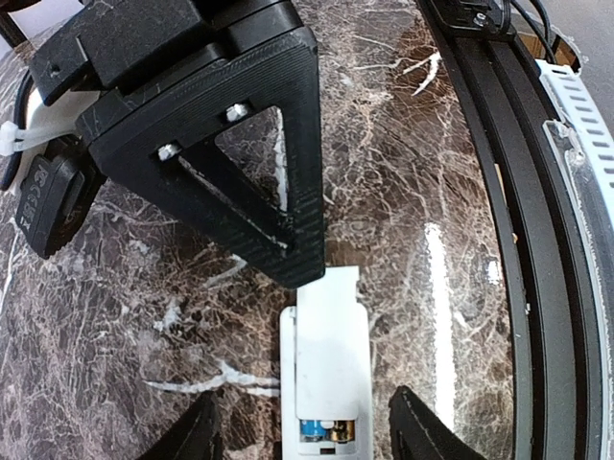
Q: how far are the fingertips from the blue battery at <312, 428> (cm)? 2.9
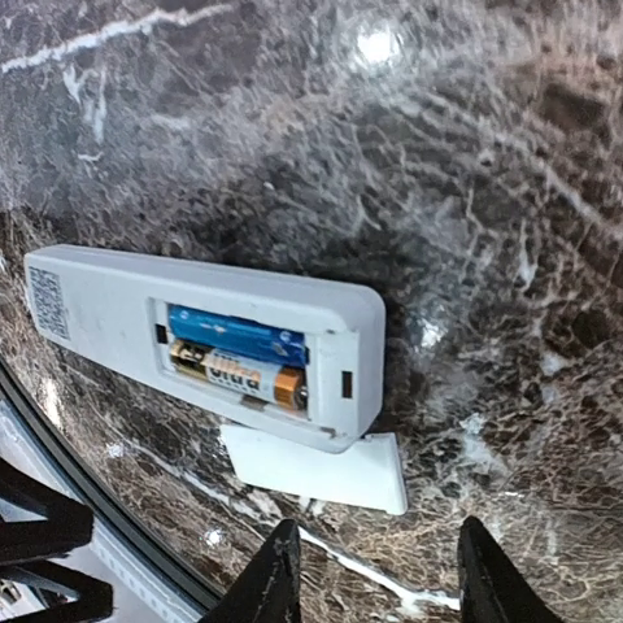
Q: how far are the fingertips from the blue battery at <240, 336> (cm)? 5.6
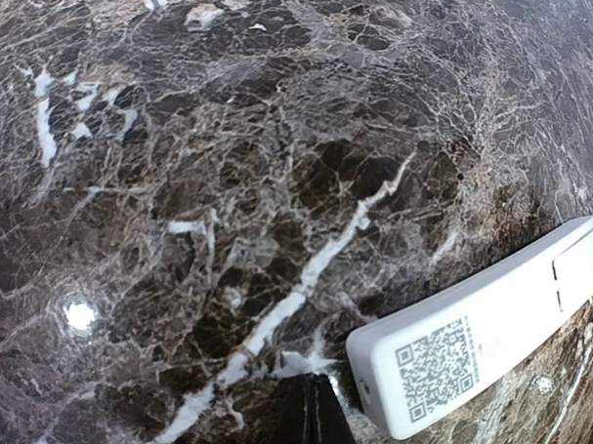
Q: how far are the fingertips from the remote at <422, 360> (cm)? 3.4
